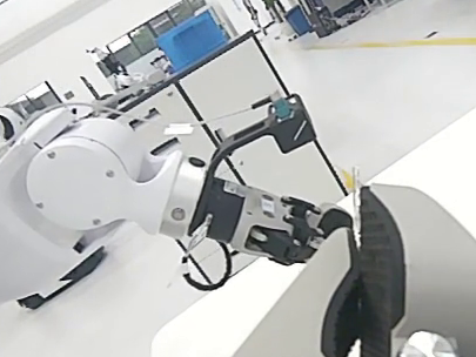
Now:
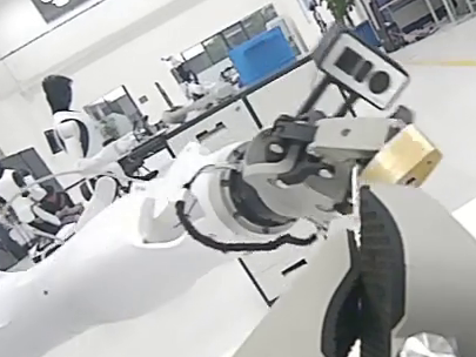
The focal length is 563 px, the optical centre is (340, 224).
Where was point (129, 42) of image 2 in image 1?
[50, 36]
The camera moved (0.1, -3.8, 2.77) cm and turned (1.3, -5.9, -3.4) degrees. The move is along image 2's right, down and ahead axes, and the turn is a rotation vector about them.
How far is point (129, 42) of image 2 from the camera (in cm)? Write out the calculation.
In image 1: (50, 36)
Lens distortion: too large to triangulate
Depth ≈ 677.8 cm
